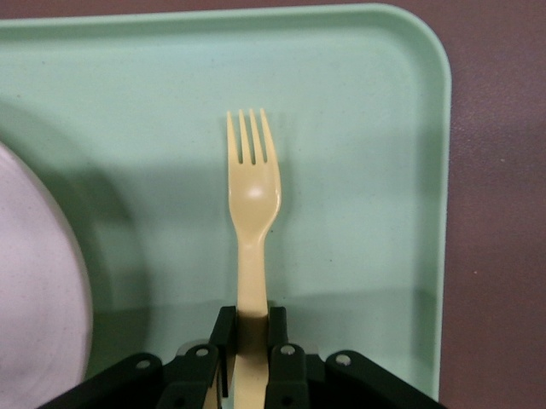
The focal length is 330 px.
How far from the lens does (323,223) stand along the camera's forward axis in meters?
0.157

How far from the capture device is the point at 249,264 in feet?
0.497

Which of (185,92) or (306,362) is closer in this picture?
(306,362)

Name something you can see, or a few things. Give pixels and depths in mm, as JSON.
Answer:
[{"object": "tray", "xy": [358, 129], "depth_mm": 151}, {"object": "handle", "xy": [251, 346], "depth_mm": 148}, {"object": "fork", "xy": [251, 205], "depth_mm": 150}]

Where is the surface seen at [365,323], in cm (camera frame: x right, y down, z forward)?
(4.4, 5.8, 16.1)

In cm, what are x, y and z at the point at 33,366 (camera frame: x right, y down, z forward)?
(-12.3, 8.2, 16.7)

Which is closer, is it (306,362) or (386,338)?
(306,362)

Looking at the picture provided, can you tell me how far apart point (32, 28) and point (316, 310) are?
18.3cm

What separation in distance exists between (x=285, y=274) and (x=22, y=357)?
14.1 centimetres

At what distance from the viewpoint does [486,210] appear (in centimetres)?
15.5

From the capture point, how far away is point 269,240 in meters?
0.159

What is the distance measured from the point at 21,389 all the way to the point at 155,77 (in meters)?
0.172

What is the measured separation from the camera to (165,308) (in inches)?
6.48

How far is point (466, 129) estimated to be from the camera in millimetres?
151

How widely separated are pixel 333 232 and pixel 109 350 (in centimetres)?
13.0

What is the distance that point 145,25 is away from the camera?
5.62 inches

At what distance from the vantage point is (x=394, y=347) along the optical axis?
0.162 m
